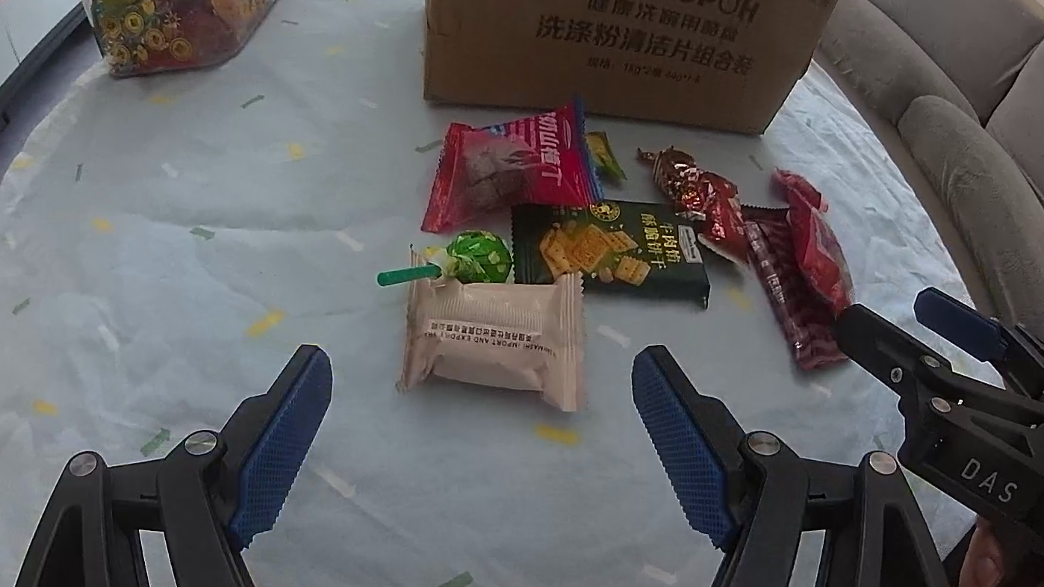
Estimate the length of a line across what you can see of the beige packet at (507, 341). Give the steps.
Actual size ≈ 5.9 cm
Edge pixels: (405, 341), (584, 341)
Size in the image = 584 - 405 = 179 px
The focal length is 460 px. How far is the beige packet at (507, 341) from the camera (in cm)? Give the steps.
Depth = focal length × actual size / size in the image = 460 × 5.9 / 179 = 15.2 cm
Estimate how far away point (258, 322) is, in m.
0.155
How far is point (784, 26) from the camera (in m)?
0.199
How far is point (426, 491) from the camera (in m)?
0.128
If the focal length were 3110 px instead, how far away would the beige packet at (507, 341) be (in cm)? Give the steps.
Depth = focal length × actual size / size in the image = 3110 × 5.9 / 179 = 102.5 cm
